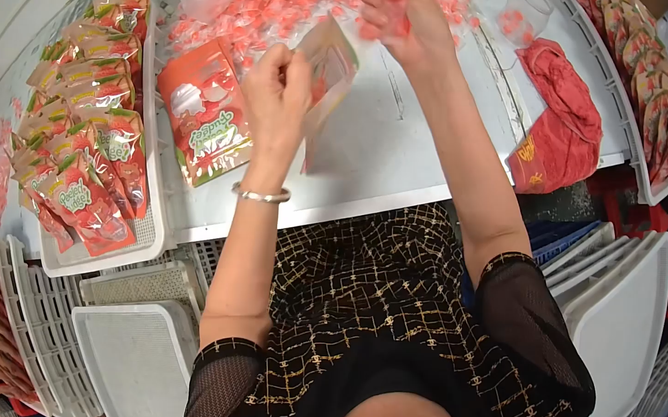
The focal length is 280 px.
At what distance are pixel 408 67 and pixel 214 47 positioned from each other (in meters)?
0.385

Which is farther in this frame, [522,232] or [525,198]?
[525,198]

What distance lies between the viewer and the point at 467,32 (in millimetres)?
442

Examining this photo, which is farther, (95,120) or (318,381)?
(95,120)

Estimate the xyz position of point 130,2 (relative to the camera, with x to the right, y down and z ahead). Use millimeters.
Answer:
(-414, -449, 360)

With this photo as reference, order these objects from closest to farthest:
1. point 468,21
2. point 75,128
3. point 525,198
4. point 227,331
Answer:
point 227,331
point 75,128
point 468,21
point 525,198

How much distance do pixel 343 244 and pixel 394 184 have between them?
7.65 inches

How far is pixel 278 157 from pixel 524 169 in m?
0.436

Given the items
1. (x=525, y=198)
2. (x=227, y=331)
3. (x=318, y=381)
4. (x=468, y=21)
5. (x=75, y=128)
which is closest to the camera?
(x=318, y=381)

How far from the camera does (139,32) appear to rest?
41.1 cm

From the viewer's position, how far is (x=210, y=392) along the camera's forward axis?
0.628 feet

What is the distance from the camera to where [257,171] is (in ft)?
0.797

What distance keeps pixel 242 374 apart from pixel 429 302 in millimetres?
203

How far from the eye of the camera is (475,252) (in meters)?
0.303

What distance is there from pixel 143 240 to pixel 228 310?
301 mm

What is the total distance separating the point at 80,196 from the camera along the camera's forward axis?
368 mm

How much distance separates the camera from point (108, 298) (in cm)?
70.7

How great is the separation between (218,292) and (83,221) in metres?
0.377

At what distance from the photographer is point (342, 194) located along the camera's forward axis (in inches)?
17.88

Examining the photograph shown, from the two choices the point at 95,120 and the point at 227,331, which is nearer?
the point at 227,331

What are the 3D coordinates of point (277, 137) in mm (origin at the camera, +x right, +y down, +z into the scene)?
(-47, -60, 228)

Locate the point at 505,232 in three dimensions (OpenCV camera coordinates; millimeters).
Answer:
(193, 27, 273)

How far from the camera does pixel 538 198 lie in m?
1.026
